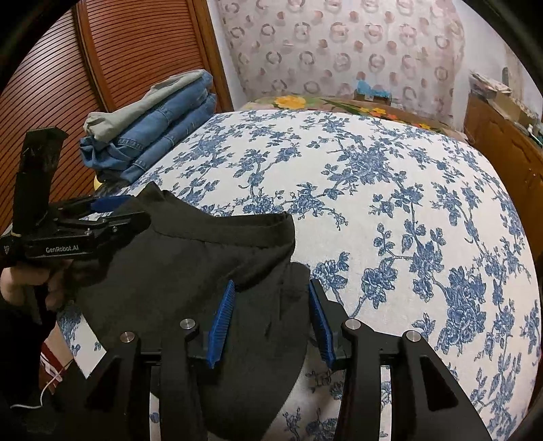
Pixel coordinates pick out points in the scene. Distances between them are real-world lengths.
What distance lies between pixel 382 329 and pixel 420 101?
6.650 feet

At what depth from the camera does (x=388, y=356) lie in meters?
0.06

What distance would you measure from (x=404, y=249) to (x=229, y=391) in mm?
147

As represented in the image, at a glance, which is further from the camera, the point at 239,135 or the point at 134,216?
the point at 239,135

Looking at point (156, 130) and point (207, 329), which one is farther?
point (156, 130)

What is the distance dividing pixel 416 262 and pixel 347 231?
2.29 inches

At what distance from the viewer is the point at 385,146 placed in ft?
0.74

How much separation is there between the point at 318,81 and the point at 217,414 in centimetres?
209.0

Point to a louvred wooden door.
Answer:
[118,50]

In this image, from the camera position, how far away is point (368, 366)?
0.175ft

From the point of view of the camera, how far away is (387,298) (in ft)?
0.38

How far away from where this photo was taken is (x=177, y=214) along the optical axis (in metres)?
0.18

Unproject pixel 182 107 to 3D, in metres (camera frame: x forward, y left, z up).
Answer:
(0.290, 0.142, 0.213)

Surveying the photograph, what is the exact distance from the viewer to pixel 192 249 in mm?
161

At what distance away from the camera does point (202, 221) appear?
17.3cm

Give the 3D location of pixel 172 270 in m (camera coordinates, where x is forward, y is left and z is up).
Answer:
(0.151, 0.072, -0.028)

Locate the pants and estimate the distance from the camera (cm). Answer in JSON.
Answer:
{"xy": [189, 257], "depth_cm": 15.7}

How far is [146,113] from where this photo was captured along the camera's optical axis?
0.25 metres

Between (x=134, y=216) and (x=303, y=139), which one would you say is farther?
(x=303, y=139)
